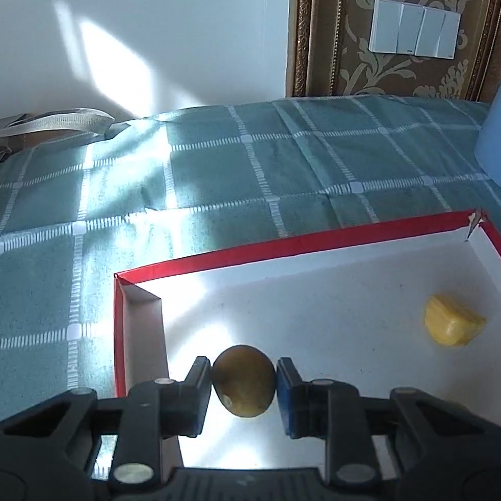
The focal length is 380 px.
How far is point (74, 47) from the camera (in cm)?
45.8
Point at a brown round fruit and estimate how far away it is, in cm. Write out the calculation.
Position in the image: (241, 371)
Opposite edges: (243, 345), (243, 417)
Size in the image = 417 - 345 = 72 px
Actual size ~ 2.8 cm
Depth = focal length * actual size / size in the image = 380 * 2.8 / 72 = 14.8 cm
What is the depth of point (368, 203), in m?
0.345
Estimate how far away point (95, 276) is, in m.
0.295
